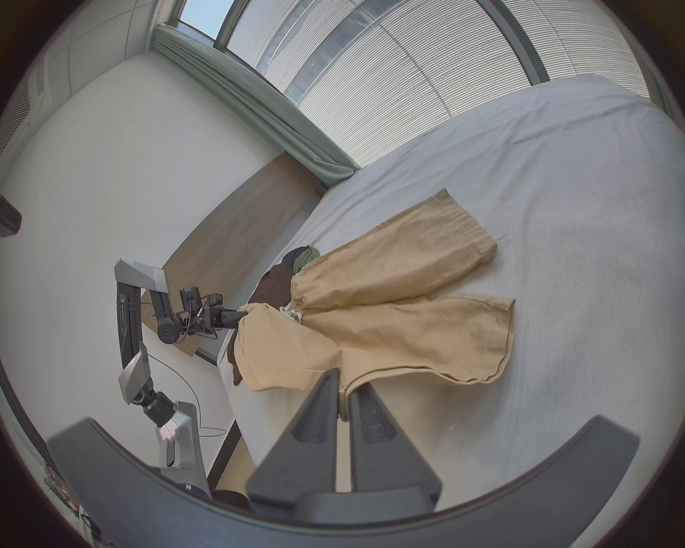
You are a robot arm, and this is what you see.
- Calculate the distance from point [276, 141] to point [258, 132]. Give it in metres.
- around 0.245 m
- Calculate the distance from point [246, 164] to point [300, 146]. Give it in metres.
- around 0.402 m
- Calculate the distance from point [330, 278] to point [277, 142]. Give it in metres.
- around 1.279 m
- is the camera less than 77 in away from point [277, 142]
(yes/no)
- yes
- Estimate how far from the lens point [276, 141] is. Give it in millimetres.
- around 1121 mm
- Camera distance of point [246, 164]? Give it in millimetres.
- around 1102 mm
